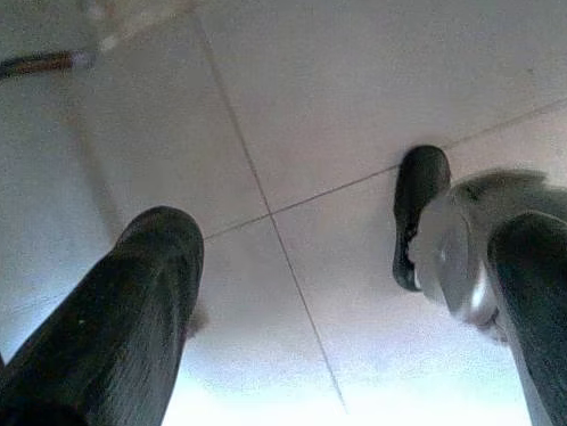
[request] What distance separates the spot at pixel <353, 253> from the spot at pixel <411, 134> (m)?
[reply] 0.181 metres
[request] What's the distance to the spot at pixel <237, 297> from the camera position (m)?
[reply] 0.679 metres
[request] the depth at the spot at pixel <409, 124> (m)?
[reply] 0.605 metres
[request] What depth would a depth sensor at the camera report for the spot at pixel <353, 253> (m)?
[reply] 0.642 metres
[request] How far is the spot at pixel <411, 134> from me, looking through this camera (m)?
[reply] 0.606 metres
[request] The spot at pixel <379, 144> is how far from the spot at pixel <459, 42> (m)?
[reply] 0.166 metres
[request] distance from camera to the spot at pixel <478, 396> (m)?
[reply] 0.635 metres
